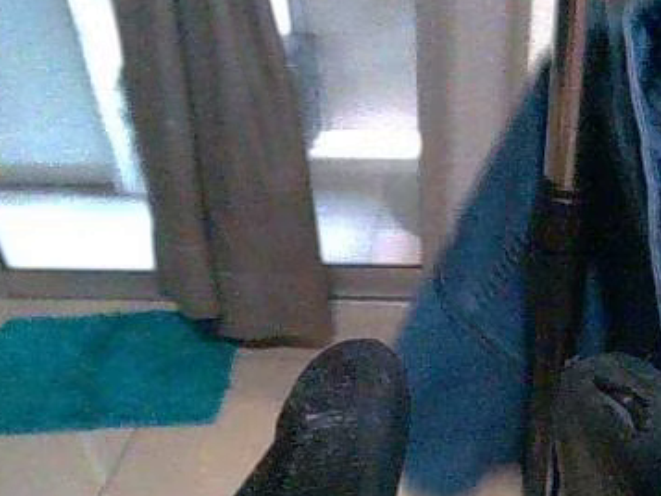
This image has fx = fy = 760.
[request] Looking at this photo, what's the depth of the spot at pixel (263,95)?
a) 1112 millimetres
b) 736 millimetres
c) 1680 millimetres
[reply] a
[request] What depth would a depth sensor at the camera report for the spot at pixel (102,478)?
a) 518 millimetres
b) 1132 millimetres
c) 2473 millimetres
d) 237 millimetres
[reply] b
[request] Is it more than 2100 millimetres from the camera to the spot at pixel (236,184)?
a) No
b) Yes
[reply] a
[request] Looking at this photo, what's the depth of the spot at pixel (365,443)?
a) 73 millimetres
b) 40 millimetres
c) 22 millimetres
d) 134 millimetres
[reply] a
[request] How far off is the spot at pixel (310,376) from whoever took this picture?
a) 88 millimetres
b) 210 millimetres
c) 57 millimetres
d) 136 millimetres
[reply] a
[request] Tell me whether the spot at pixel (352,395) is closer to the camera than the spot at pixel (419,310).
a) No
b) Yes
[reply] b
